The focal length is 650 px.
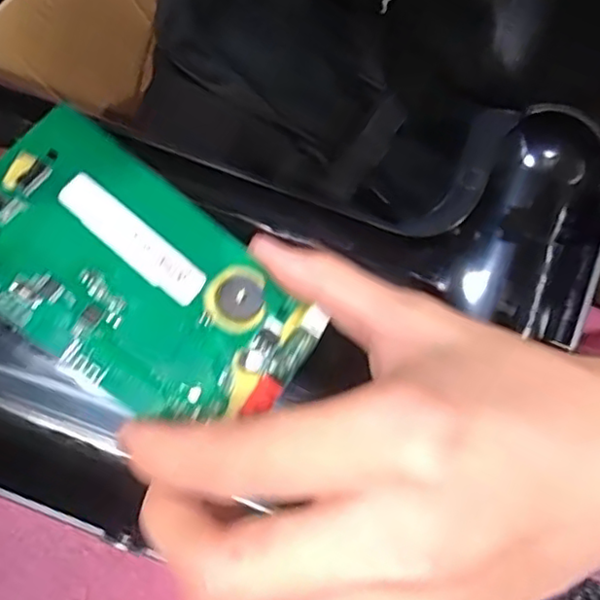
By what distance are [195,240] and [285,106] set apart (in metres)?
0.273

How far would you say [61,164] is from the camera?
189mm

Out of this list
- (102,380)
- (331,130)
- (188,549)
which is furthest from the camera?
(331,130)

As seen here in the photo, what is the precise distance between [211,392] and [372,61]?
307 mm

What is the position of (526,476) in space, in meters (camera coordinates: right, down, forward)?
(0.054, 0.042, 0.158)

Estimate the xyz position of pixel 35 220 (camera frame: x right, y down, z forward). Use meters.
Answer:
(-0.076, -0.023, 0.183)

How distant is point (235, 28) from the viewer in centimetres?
44.1

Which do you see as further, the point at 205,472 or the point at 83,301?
the point at 83,301

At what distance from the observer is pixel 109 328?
0.185m

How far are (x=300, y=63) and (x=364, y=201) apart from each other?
10.6cm

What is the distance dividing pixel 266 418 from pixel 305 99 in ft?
1.086

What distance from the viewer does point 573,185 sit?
26.3cm

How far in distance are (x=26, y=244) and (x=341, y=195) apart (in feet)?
0.990

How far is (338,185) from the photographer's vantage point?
0.454 metres

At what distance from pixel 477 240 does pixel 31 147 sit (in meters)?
0.170

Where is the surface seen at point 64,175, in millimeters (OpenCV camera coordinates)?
(-70, -37, 189)

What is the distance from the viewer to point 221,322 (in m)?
0.196

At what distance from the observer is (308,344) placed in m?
0.198

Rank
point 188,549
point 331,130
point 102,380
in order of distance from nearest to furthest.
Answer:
point 188,549 → point 102,380 → point 331,130

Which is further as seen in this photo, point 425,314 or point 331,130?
point 331,130

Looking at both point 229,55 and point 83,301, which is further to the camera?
point 229,55

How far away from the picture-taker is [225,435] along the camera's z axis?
0.158 m

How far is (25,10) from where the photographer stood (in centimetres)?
53.3
